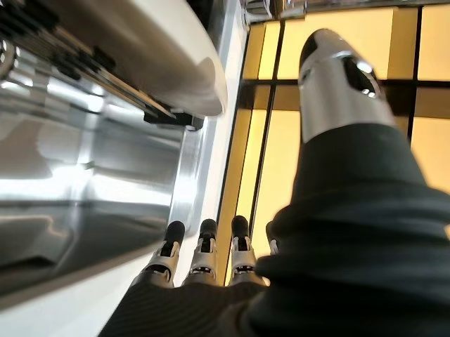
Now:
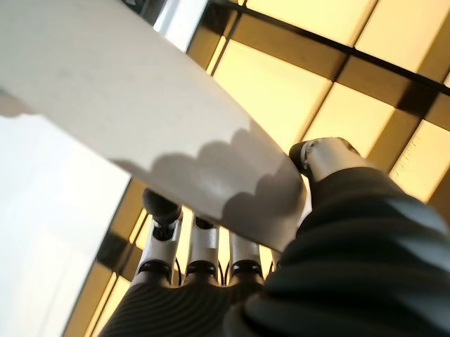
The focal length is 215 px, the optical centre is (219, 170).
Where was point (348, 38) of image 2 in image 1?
[402, 73]
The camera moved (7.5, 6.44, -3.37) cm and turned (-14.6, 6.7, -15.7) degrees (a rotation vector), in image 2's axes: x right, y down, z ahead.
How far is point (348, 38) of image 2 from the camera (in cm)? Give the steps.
Same point in image 1: (402, 73)
Lens distortion: small
With the camera's turn undone = (402, 73) rotated by (14.6, -6.7, 15.7) degrees = (407, 67)
Parallax in x = 407 - 348 = 59 px
Pixels from centre = 407 - 219 = 188 px
Depth = (focal length · move right - pixels from centre · move ahead) / parallax = (215 · 7.5 - 188 · (-3.37)) / 59 = (1612.5 - (-633.56)) / 59 = 2246.06 / 59 = 38.1 cm
